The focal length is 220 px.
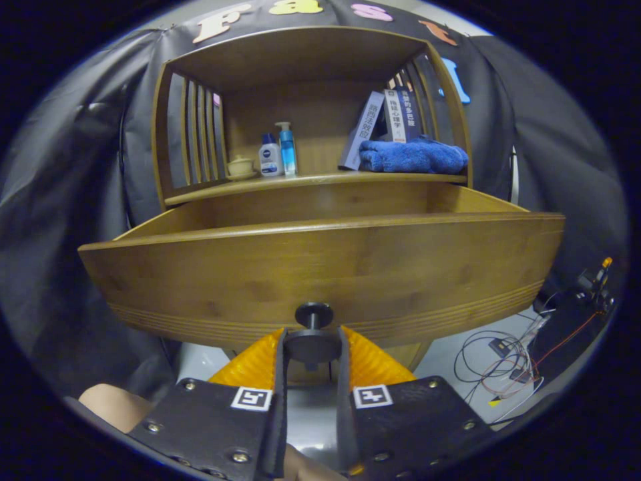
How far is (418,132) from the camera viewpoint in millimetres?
428

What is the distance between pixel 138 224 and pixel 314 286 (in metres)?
0.763

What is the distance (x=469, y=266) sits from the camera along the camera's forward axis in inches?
5.83

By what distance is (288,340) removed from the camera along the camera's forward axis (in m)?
0.115

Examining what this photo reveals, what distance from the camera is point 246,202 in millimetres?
422

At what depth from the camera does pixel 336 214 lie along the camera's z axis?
17.22 inches

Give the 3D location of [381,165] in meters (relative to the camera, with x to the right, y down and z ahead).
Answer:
(0.096, -0.136, 0.317)

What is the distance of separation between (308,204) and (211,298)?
0.313 m

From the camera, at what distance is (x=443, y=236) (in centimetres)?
13.9

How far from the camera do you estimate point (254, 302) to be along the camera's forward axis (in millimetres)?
155

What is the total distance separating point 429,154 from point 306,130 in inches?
17.02

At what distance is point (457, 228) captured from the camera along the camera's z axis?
136 millimetres

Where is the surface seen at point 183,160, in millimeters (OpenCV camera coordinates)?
(-291, -201, 373)

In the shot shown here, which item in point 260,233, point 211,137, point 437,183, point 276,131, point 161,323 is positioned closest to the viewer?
point 260,233

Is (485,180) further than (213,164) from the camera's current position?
Yes

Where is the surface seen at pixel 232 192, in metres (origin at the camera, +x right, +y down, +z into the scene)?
(-0.137, -0.089, 0.318)

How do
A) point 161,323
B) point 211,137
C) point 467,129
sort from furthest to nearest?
point 211,137
point 467,129
point 161,323

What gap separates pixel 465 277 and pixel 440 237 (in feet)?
0.179

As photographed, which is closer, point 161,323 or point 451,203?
point 161,323

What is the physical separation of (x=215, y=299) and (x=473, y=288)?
0.222m

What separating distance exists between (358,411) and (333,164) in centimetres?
67.8

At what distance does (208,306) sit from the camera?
6.13 inches

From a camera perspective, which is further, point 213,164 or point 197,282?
point 213,164
